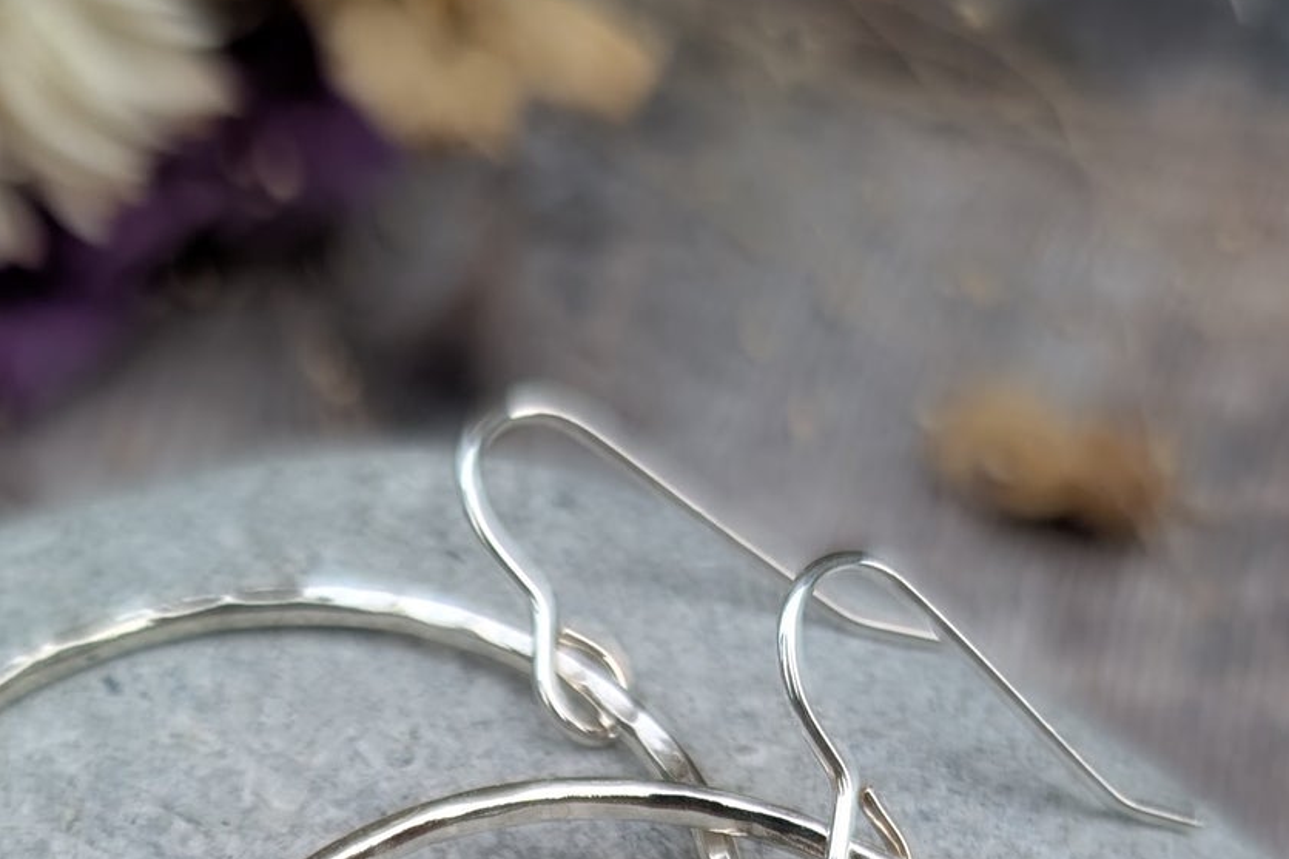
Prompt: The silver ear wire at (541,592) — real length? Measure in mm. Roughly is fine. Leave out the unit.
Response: 22

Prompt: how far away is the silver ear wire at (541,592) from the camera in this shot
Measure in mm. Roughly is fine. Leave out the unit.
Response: 157

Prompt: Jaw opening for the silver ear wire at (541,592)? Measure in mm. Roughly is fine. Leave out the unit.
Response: 11

